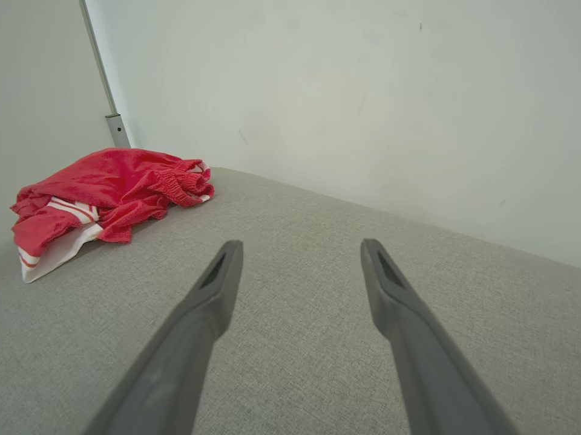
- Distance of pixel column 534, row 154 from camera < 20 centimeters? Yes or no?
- No
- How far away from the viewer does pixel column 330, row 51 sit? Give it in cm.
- 52 centimeters or so.
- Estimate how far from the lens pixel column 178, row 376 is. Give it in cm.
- I'd estimate 6 centimeters.
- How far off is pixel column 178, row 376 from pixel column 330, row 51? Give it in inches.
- They're about 22 inches apart.
